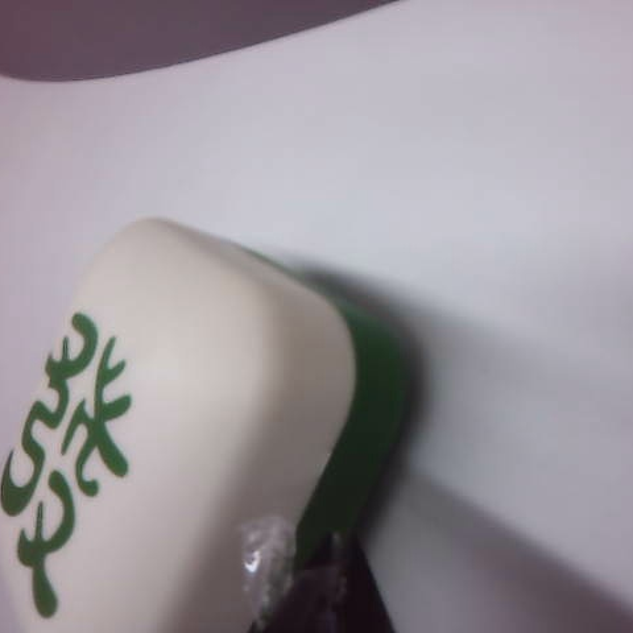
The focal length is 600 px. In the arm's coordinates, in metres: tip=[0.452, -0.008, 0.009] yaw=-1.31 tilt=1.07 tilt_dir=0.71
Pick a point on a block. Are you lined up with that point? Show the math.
Block: pixel (166, 450)
Going straight down, the gripper lands at: (510, 550)
Offset right in the image ~ -0.030 m
Offset up in the image ~ 0.016 m
Image right, in the arm's axes = (cos(yaw), sin(yaw)) = (cos(-1.31), sin(-1.31)) = (0.258, -0.966)
Image up, in the arm's axes = (-sin(yaw), cos(yaw)) = (0.966, 0.258)
Move = offset right * image right + offset up * image up = -0.030 * (0.258, -0.966) + 0.016 * (0.966, 0.258) = (0.008, 0.033) m
Goal = tip + move = (0.452, -0.008) + (0.008, 0.033) = (0.460, 0.025) m
Length of the move = sqrt(0.008**2 + 0.033**2) = 0.034 m
Lined up (within 0.02 m)? 0.034 >= 0.02, so no
